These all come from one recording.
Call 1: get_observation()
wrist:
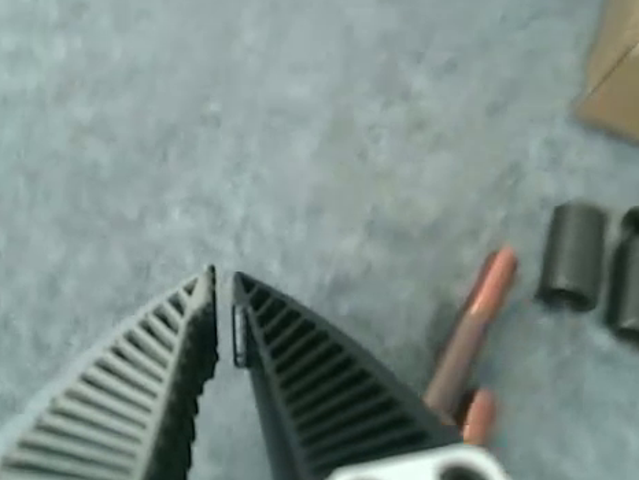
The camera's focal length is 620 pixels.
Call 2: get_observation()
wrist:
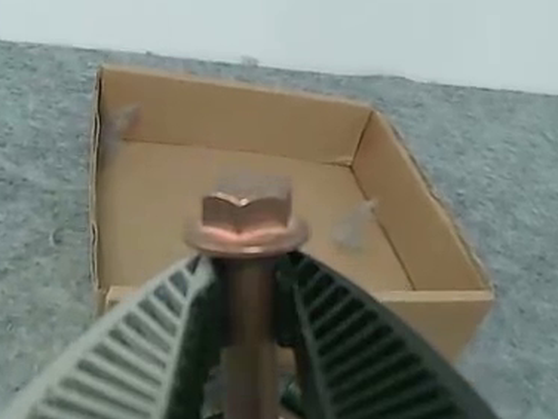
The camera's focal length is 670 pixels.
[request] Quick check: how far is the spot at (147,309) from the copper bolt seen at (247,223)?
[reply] 2.1cm
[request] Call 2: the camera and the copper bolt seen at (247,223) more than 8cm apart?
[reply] yes
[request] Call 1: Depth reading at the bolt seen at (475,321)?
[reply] 19.4cm
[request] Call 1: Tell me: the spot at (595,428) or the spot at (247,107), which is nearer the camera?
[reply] the spot at (595,428)
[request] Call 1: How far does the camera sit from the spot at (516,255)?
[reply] 20.7cm
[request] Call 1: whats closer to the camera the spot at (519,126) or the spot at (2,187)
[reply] the spot at (2,187)
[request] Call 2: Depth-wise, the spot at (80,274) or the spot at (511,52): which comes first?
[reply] the spot at (80,274)
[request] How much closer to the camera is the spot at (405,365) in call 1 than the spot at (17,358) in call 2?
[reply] 4.2cm
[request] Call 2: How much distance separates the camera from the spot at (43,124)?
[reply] 35.2cm
